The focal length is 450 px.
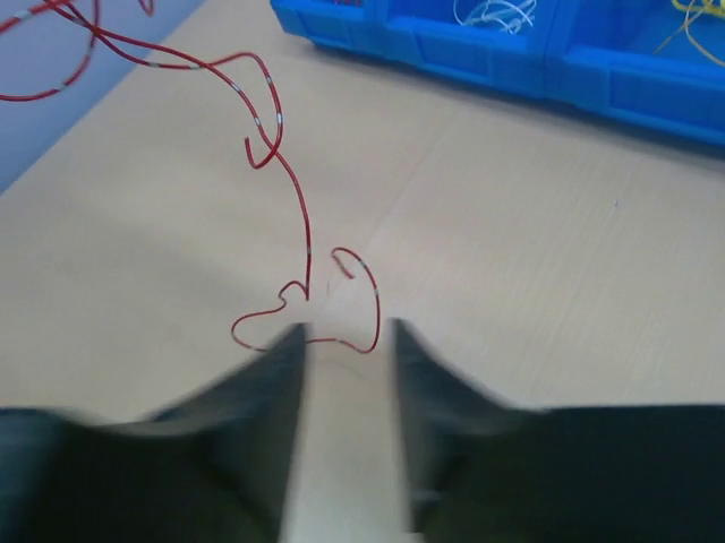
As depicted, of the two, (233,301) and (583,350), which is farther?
(233,301)

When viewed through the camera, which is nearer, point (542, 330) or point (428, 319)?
point (542, 330)

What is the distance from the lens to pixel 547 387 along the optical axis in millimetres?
229

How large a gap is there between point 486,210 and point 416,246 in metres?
0.052

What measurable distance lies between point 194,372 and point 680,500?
0.312m

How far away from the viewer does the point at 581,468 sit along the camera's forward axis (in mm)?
31

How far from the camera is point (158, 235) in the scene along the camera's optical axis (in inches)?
15.59

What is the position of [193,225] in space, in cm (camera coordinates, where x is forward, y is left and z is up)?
(38.8, 14.9, 4.3)

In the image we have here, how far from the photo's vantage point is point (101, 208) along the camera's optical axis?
1.474ft

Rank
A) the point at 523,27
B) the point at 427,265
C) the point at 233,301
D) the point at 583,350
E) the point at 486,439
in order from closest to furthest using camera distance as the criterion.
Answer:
the point at 486,439 → the point at 583,350 → the point at 427,265 → the point at 233,301 → the point at 523,27

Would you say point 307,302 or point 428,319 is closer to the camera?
point 428,319

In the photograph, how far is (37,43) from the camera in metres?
0.572

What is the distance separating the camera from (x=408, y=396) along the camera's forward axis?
0.112 metres

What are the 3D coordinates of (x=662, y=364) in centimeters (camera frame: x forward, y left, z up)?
(21.8, -14.6, -4.4)

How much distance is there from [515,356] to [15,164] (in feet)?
2.241

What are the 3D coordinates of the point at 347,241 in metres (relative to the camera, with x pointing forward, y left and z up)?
(0.324, 0.013, 0.024)

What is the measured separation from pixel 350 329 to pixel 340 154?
0.543 feet

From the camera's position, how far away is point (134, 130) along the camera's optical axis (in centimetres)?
51.4

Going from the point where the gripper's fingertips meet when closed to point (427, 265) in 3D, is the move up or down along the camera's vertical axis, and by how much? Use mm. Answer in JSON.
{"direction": "up", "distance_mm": 25}

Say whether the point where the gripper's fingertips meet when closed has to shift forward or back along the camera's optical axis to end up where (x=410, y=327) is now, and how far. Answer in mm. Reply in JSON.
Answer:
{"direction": "forward", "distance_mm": 122}

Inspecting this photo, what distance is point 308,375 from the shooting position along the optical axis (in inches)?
10.87

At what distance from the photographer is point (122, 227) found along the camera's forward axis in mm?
420

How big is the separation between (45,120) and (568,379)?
71.0 centimetres

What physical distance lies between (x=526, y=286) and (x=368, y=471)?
0.448ft

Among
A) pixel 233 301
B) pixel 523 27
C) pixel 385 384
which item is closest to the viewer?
pixel 385 384

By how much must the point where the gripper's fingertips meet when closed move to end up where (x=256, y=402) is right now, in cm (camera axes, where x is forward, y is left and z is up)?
(-6.3, 1.6, -0.5)

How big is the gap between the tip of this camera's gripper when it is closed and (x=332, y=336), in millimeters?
139
